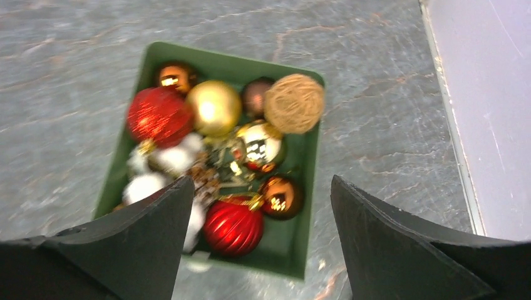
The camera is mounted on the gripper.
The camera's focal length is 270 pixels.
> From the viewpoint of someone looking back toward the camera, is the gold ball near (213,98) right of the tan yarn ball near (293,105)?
Yes.
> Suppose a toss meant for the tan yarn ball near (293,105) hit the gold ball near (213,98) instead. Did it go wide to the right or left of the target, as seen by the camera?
Left.
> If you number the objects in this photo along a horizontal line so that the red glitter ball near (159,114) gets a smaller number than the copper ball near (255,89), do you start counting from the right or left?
Left.
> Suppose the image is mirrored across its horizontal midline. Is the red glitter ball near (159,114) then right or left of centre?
Left.
